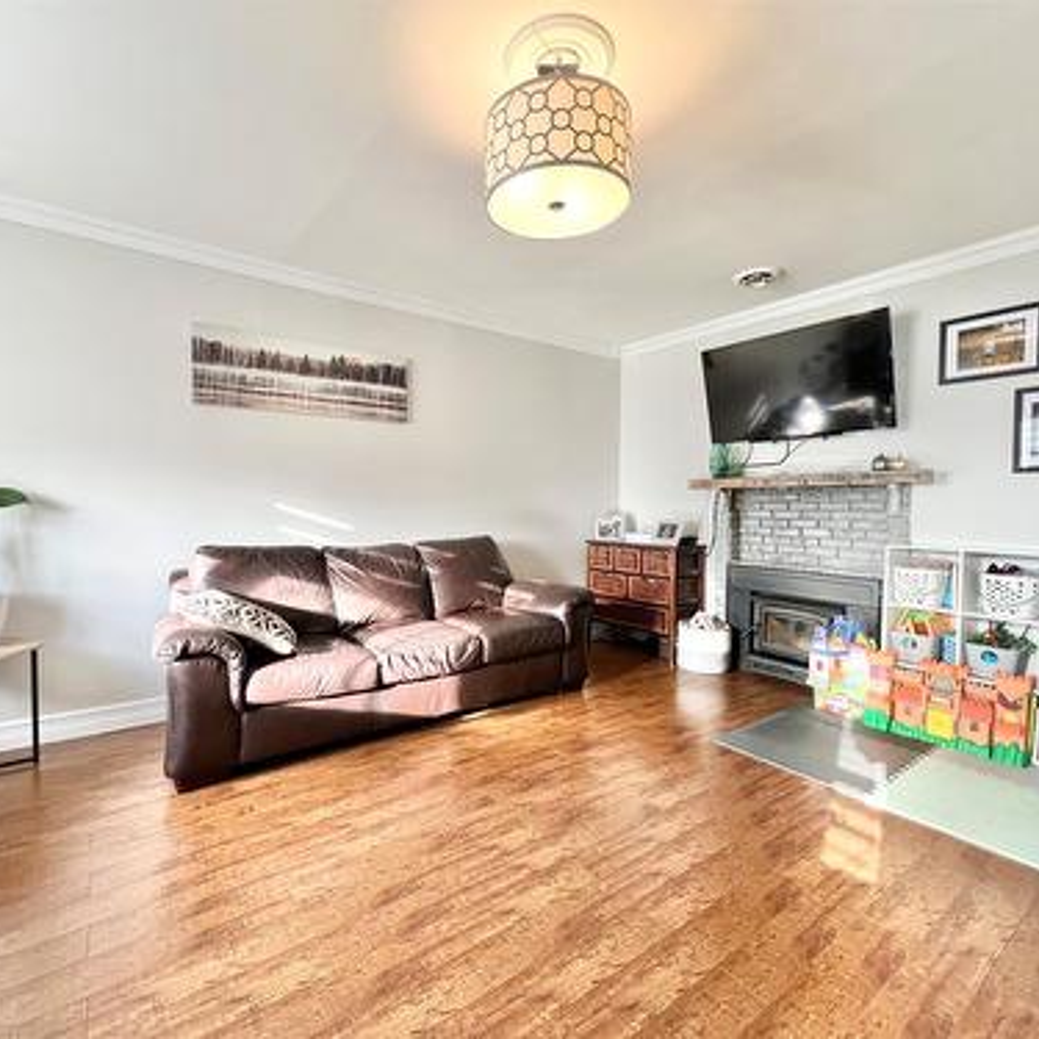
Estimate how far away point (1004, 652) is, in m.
2.71
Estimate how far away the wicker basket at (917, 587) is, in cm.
297.0
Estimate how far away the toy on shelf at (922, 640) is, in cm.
292.6
